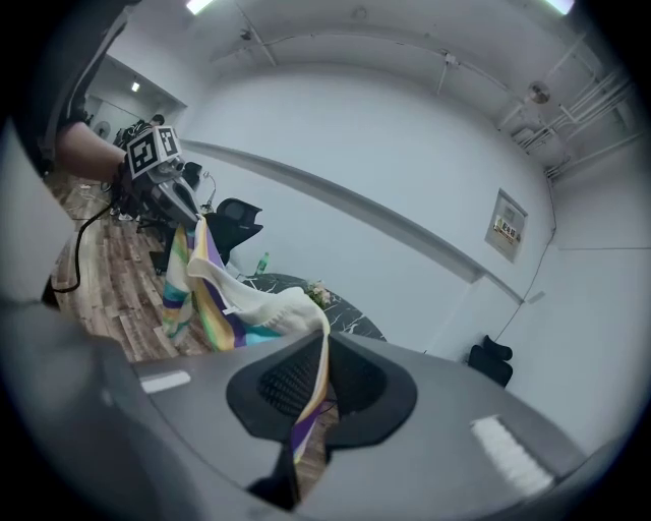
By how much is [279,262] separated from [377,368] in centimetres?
150.9

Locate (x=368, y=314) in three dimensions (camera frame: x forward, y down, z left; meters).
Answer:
(1.313, 0.539, -0.357)

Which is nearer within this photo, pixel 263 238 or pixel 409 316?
pixel 409 316

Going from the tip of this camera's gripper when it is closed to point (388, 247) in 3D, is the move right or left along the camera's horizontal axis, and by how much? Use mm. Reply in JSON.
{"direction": "right", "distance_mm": 514}

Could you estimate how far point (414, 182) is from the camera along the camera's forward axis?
1070mm

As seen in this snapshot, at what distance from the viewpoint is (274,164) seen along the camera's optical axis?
1.45m

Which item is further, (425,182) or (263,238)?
(263,238)

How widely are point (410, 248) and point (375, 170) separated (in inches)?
28.37

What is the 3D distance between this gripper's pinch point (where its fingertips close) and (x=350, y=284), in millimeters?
1268

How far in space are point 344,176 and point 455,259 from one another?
3.996 ft

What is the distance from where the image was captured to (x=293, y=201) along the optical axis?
144.6 cm

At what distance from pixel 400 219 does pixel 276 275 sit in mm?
1045

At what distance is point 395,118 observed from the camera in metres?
1.07

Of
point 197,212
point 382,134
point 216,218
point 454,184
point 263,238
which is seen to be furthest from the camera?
point 263,238

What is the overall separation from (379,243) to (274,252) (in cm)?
101.6

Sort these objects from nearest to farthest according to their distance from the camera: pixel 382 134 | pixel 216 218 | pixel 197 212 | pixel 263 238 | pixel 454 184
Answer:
pixel 197 212 → pixel 216 218 → pixel 454 184 → pixel 382 134 → pixel 263 238

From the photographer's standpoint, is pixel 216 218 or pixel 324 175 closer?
pixel 216 218

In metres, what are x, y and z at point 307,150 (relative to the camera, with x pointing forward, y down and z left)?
(1.255, -0.978, 0.201)

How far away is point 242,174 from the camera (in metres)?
1.59

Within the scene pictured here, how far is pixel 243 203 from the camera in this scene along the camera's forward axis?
0.91m

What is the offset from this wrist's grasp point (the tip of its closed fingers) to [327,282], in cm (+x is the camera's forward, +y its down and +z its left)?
(127.7, 19.3, 1.3)

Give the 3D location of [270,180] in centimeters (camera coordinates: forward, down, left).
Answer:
(150.6, -81.1, 64.1)

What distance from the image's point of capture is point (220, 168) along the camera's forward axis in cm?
168.2

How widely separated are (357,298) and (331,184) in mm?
1044

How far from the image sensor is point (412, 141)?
105.3 centimetres

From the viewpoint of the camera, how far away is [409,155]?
1.07 meters

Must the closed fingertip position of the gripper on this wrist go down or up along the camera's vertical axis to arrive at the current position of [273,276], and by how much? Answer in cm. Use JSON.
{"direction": "down", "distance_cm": 6.8}
